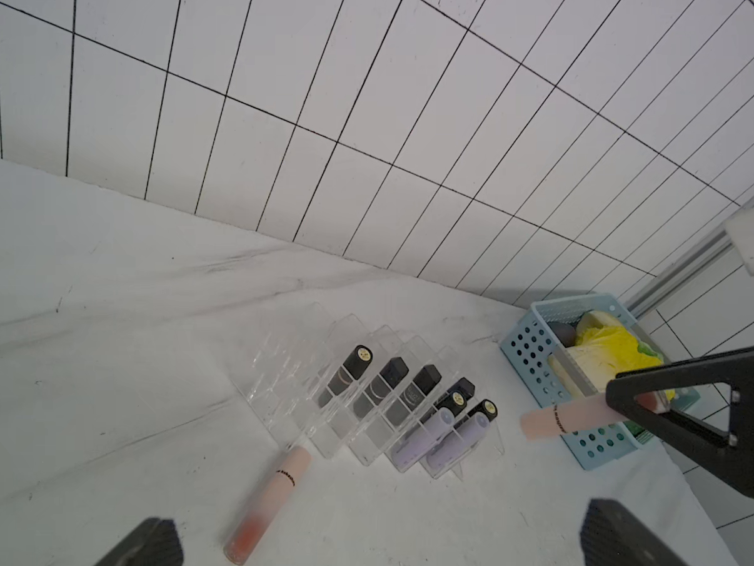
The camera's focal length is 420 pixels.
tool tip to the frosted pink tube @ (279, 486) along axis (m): 0.168
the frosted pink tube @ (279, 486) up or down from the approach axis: down
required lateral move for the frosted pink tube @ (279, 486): left
